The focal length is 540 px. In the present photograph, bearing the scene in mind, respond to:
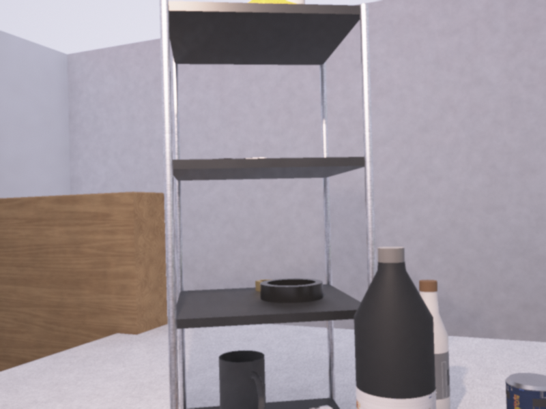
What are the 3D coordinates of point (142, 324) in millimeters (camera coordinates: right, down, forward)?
(-392, 361, 1619)

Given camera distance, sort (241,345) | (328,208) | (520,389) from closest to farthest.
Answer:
(520,389)
(328,208)
(241,345)

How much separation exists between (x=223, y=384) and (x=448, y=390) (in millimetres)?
373

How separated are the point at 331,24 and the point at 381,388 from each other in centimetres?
49.6

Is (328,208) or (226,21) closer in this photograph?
(226,21)

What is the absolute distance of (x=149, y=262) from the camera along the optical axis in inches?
65.29

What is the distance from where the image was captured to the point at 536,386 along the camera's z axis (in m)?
0.69

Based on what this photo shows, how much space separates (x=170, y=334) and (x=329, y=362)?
15.34 inches

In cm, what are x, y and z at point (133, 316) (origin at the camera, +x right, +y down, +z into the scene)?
(-41.5, 33.4, 159.6)

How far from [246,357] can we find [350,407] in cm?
22.0

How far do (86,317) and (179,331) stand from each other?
849 mm

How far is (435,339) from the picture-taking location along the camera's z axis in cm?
88.2

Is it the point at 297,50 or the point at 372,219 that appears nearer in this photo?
the point at 372,219

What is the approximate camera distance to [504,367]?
1178 mm

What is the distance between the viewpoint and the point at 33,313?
1761 millimetres

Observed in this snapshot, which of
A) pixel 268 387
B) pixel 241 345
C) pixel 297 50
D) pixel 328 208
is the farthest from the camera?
pixel 241 345

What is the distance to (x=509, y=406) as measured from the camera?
2.335 ft

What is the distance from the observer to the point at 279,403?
95.4 cm

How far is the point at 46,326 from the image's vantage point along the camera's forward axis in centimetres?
173.7

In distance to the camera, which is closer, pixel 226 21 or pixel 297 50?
pixel 226 21

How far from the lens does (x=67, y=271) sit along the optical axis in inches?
66.96

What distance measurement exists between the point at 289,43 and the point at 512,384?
0.59 metres

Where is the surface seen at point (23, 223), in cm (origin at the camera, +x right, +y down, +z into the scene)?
(-82.6, 6.4, 177.8)
